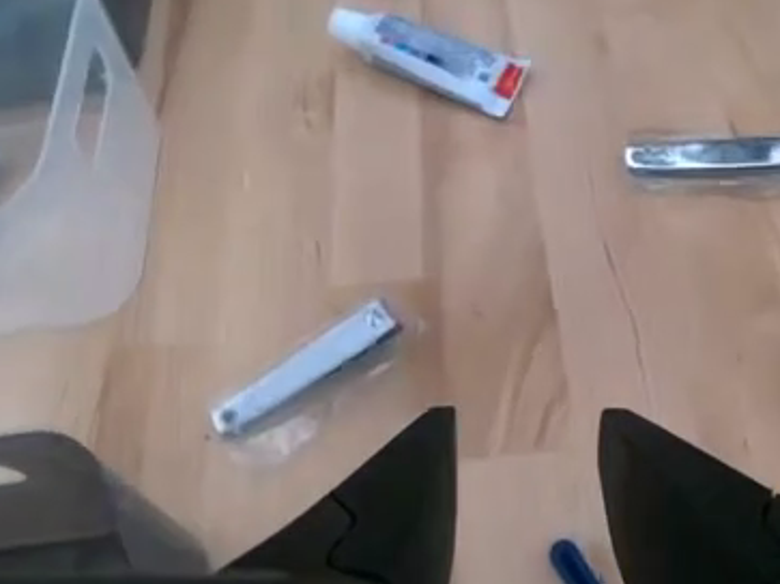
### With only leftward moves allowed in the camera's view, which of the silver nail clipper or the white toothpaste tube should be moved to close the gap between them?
the white toothpaste tube

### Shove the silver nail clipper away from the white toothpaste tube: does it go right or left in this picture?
left

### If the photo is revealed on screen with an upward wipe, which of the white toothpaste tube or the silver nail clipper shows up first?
the silver nail clipper

